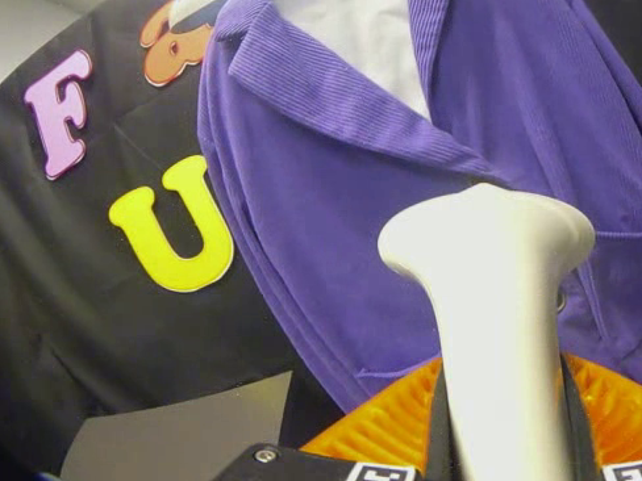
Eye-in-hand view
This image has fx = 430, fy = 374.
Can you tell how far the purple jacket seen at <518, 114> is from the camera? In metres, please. 0.295 metres.
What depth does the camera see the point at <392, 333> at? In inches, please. 14.6 inches.
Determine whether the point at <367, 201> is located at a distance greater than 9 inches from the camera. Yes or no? Yes.
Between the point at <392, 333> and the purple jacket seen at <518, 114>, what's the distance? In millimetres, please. 237 millimetres.
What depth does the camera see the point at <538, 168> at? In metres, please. 0.296 metres.
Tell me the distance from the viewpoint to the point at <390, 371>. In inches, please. 14.9 inches.
